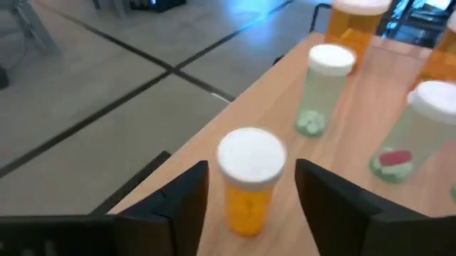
(1) In image terms, which way, left or right, should the gripper shift to go from the cap at (431, 99) over to the small orange bottle at (251, 151)?
Solution: Left.
(2) Panning a tight window horizontally from the cap at (431, 99) toward the small orange bottle at (251, 151): is that a pan to the right or left?
Solution: Left.
